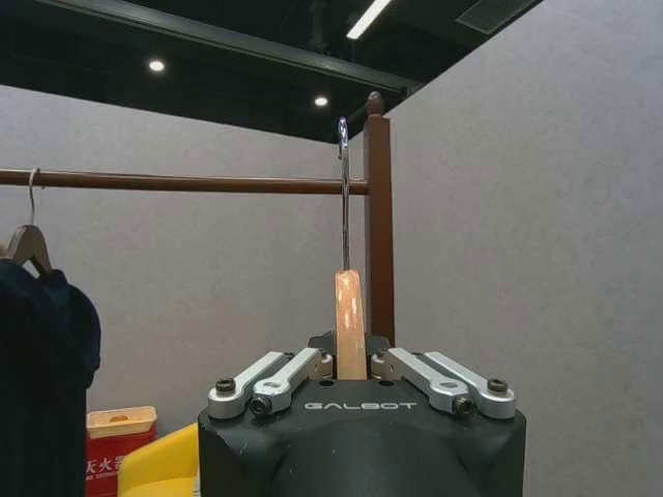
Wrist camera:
measured depth of the spot at pixel (139, 335): 4.5 ft.
distance between the spot at pixel (173, 264) and the spot at pixel (139, 335): 0.9 ft.
camera-to-spot at pixel (225, 236) distance: 4.9 ft.
the spot at pixel (173, 264) z distance from camera: 4.7 ft.
measured distance the spot at pixel (127, 245) to the spot at pixel (250, 235): 1.4 ft.
the spot at pixel (250, 235) camera depth: 4.9 ft.
dist the spot at pixel (205, 265) to the spot at pixel (225, 236): 0.4 ft.
